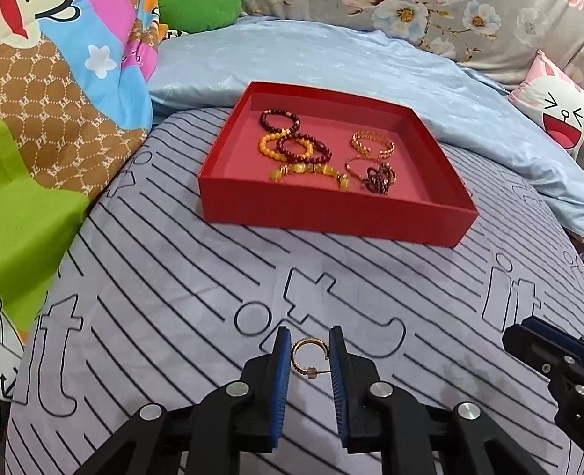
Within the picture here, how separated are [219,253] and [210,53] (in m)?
0.50

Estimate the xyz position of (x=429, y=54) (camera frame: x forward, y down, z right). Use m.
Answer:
(0.848, -0.717, 0.509)

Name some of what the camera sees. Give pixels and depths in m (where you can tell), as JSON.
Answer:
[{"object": "green cushion", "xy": [196, 0]}, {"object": "pink face cushion", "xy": [561, 105]}, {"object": "cartoon monkey quilt", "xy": [28, 119]}, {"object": "gold hoop earring", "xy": [308, 357]}, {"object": "red tray", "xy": [332, 219], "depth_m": 0.232}, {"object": "light blue pillow", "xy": [355, 63], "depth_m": 0.554}]

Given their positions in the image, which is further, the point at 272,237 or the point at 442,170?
the point at 442,170

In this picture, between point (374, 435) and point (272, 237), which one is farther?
point (272, 237)

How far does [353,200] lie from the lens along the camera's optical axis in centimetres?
21.5

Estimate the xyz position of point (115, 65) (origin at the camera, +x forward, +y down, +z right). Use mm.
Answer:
(317, -264, -267)

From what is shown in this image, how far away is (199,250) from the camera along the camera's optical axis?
219 mm

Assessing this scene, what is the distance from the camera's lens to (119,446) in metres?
0.05

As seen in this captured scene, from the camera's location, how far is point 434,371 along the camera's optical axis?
0.17 meters

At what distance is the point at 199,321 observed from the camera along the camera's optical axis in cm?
18.1

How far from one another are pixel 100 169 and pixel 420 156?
1.232 feet

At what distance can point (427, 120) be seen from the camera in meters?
0.39

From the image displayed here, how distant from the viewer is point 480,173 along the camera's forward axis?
37.1 cm

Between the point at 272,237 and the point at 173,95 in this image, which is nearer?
the point at 272,237

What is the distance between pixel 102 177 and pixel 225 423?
28.0cm

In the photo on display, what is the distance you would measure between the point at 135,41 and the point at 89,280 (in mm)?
490

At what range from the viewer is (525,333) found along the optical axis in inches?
4.51
